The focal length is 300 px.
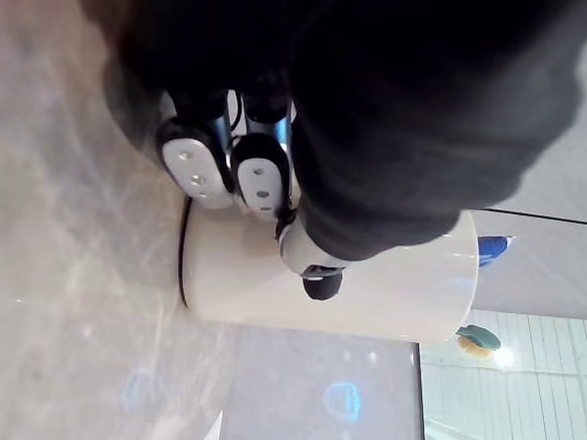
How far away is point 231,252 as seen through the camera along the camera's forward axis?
14.6cm

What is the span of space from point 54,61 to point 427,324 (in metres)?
0.169

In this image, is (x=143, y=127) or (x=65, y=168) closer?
(x=65, y=168)

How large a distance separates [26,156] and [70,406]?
62 millimetres

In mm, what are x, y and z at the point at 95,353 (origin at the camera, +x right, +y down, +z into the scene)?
(-54, 37, 85)

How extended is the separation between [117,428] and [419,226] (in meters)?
0.116

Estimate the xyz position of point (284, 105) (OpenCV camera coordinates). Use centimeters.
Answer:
(-0.3, -3.7, 9.8)

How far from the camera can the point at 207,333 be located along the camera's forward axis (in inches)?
8.45

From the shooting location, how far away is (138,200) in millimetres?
104

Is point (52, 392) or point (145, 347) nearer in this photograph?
point (52, 392)

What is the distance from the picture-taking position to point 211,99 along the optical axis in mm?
95

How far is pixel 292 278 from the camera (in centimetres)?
14.7

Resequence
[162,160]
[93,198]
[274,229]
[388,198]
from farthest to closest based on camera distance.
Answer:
[274,229] → [162,160] → [93,198] → [388,198]

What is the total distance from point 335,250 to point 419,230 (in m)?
0.026

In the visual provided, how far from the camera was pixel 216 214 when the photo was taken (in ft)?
0.478

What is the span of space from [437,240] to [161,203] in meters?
0.126

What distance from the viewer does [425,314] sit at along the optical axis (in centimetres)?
15.1

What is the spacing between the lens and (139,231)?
106mm

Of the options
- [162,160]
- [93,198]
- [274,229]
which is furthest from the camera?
[274,229]

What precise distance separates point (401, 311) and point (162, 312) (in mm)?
114

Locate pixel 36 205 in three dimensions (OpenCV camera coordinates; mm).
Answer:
(-52, -3, 64)

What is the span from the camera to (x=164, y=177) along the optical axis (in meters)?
0.118

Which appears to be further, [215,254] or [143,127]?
[215,254]
